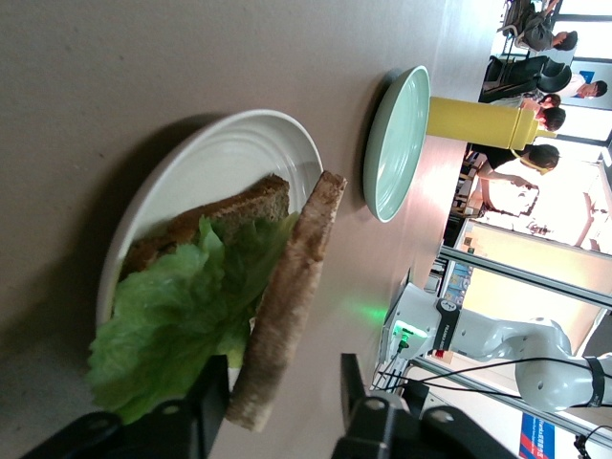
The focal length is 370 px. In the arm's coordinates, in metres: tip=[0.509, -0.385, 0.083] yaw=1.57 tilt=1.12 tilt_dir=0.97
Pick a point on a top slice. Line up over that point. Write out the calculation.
Top slice: at (292, 306)
Spot straight below the gripper: (221, 340)
Offset right in the picture ≈ 0.017 m
Offset up in the picture ≈ 0.024 m
Picture right, in the arm's axes = (cos(yaw), sin(yaw)) = (cos(1.57), sin(1.57)) = (0.001, 1.000)
Picture up, in the arm's axes = (-sin(yaw), cos(yaw)) = (-1.000, 0.001)
Move = offset right × picture right + offset up × picture up = 0.017 × (0.001, 1.000) + 0.024 × (-1.000, 0.001) = (-0.024, 0.017) m
Goal = tip + move = (0.509, -0.385) + (-0.024, 0.017) = (0.485, -0.368) m
Distance to move = √((-0.024)² + 0.017²) = 0.029 m
Lined up already (within 0.02 m)? 0.029 ≥ 0.02, so no
